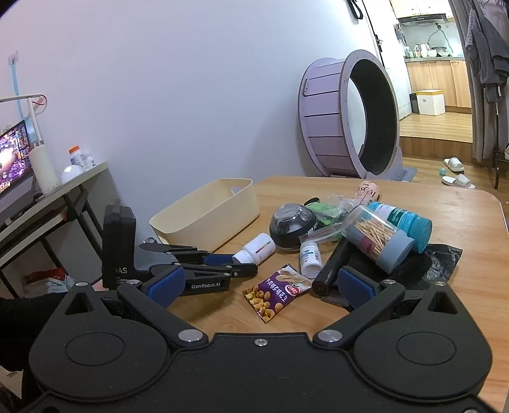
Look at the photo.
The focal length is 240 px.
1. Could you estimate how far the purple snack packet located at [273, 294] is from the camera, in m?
0.257
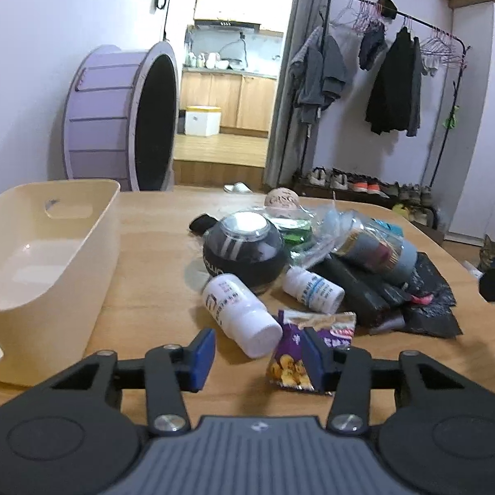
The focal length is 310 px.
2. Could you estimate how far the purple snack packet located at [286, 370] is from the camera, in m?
0.184
